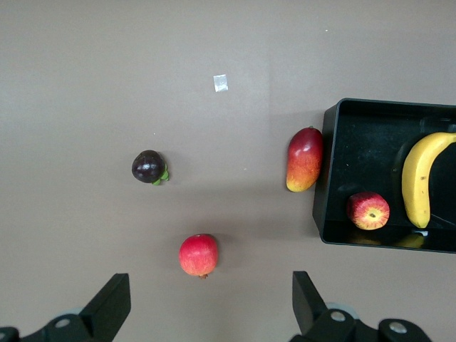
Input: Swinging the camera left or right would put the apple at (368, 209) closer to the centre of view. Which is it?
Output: right
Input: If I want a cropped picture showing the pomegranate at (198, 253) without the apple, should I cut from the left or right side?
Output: right
